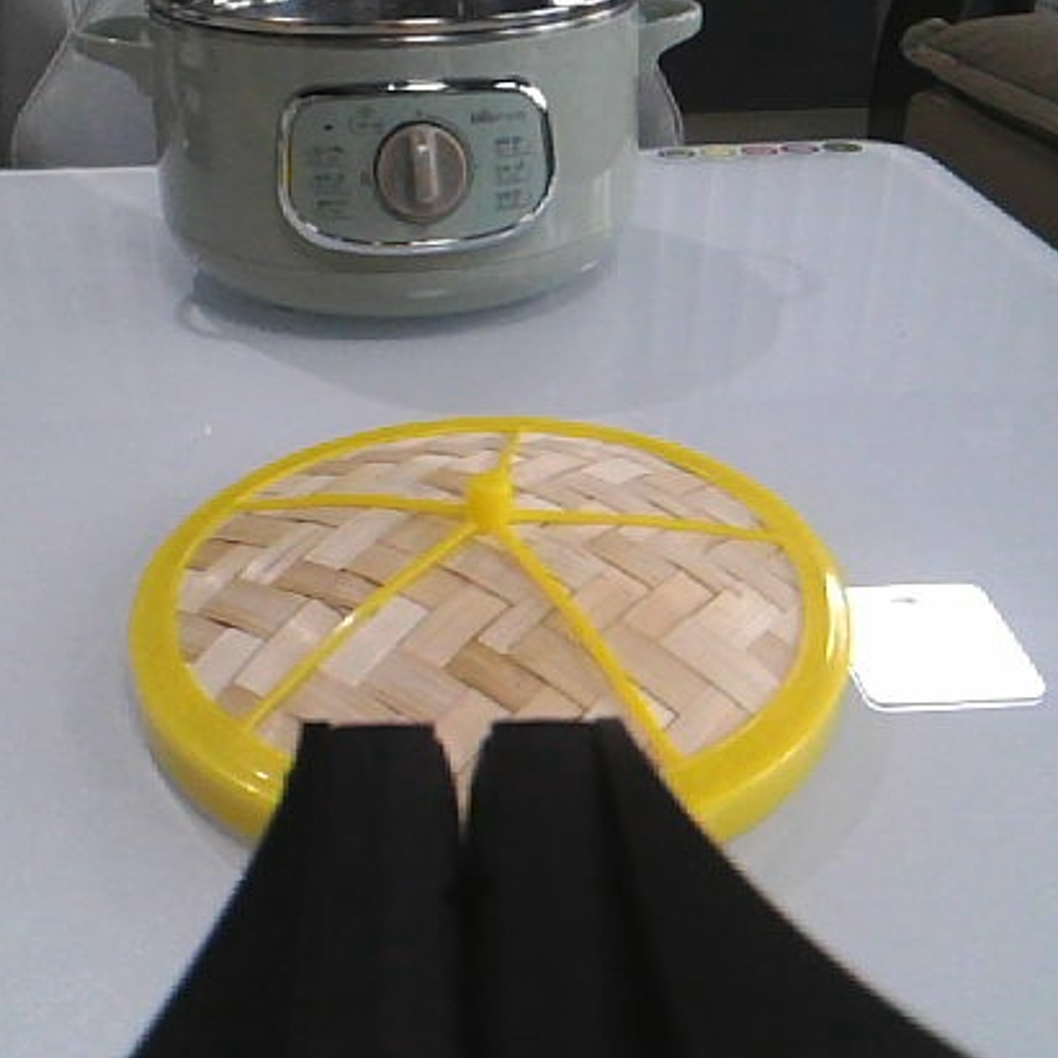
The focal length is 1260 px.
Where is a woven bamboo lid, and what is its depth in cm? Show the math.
Location: (454, 575)
Endpoints: (132, 623), (845, 631)
Size in pixels = √((845 - 132)² + (631 - 623)²) = 713 px
Actual size ≈ 21.1 cm
Distance = focal length × actual size / size in pixels = 1260 × 21.1 / 713 = 37.3 cm
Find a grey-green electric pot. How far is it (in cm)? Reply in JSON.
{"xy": [392, 91], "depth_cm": 53.4}
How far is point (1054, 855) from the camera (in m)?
0.323
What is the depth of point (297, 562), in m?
0.387
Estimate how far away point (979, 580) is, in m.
0.427
